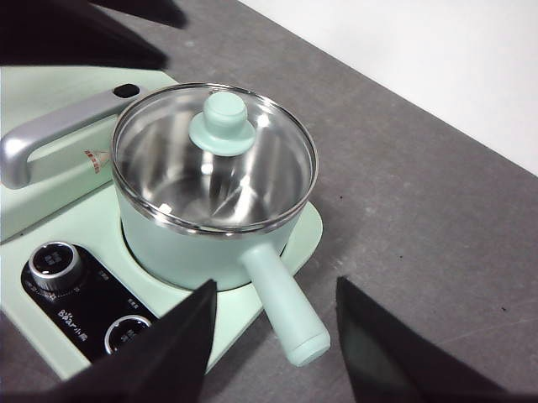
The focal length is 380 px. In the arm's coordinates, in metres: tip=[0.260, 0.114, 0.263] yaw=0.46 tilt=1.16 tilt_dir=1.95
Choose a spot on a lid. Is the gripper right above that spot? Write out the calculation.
Lid: pixel (247, 175)
Where the gripper would land: below the image
Gap right in the image: about -0.005 m
Gap up in the image: about 0.182 m
Image right, in the arm's axes = (cos(yaw), sin(yaw)) = (cos(0.46), sin(0.46)) = (0.896, 0.444)
Image up, in the arm's axes = (-sin(yaw), cos(yaw)) = (-0.444, 0.896)
Move = gap right * image right + gap up * image up = -0.005 * (0.896, 0.444) + 0.182 * (-0.444, 0.896) = (-0.085, 0.161) m
New position = tip + move = (0.260, 0.114) + (-0.085, 0.161) = (0.175, 0.275) m
Distance to move = sqrt((-0.085)^2 + 0.161^2) = 0.182 m
Lined up (within 0.02 m)? 0.182 >= 0.02, so no
